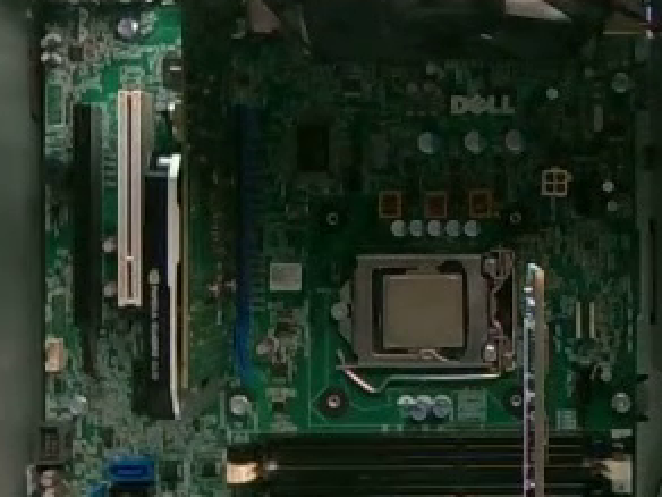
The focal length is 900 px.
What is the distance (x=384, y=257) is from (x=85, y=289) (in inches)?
4.80

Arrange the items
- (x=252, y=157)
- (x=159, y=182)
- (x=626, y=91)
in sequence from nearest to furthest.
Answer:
(x=159, y=182), (x=626, y=91), (x=252, y=157)

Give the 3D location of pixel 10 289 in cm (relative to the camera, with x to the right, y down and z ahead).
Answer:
(-12.3, 1.6, 37.4)

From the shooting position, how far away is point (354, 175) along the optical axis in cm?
37.3

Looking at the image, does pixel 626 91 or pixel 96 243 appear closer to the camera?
pixel 626 91

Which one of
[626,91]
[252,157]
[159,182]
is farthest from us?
[252,157]

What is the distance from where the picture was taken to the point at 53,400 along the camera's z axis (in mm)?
392

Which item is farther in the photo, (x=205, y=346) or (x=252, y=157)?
(x=252, y=157)

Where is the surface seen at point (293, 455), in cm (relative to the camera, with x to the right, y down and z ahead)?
(-1.4, 8.3, 37.3)

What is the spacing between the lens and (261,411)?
1.246ft

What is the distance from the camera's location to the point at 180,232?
0.310 m

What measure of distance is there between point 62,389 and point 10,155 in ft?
0.318

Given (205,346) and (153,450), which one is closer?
(205,346)

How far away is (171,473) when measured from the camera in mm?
385

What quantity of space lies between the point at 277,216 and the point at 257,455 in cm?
9.6

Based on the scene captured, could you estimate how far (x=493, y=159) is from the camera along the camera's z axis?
0.364 metres

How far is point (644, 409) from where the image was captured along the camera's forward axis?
1.199 ft

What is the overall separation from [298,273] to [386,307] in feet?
0.129

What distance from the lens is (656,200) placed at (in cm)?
35.8

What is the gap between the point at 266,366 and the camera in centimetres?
38.0

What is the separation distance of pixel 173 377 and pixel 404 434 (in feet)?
0.344

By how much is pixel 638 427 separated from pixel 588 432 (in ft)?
0.082

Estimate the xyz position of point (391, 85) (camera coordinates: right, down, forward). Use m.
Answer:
(0.025, -0.067, 0.370)
